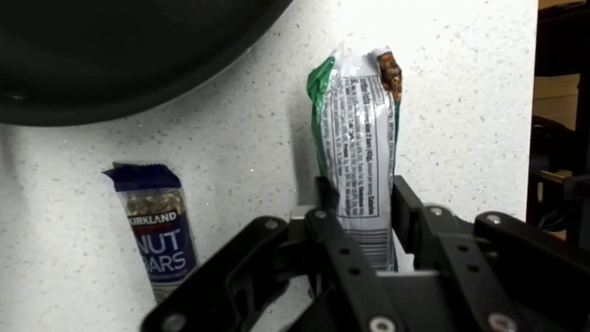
- Determine whether the surface at (x=205, y=206) or the surface at (x=325, y=77) is closer to the camera.
- The surface at (x=325, y=77)
- Depth to the nut bar near (x=159, y=226), please.
- 7.9 inches
- Estimate the camera's range to the surface at (x=125, y=228).
- 8.8 inches
